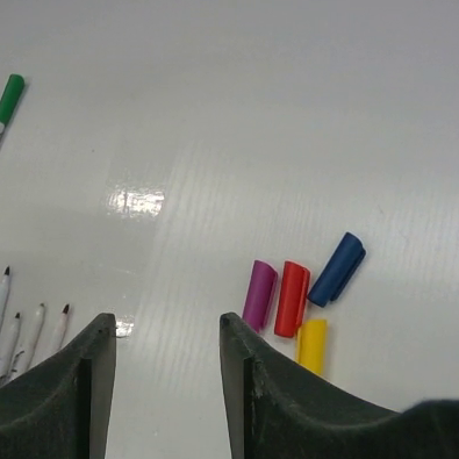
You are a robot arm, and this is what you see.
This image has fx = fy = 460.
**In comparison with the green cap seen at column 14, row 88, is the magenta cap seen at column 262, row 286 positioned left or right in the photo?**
right

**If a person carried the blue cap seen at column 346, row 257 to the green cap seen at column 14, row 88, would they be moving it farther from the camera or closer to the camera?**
farther

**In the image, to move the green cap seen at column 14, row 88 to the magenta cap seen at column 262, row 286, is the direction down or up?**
down

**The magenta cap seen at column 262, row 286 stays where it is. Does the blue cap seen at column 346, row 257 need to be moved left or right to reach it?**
left

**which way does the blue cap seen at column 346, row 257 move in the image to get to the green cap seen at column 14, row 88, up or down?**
up

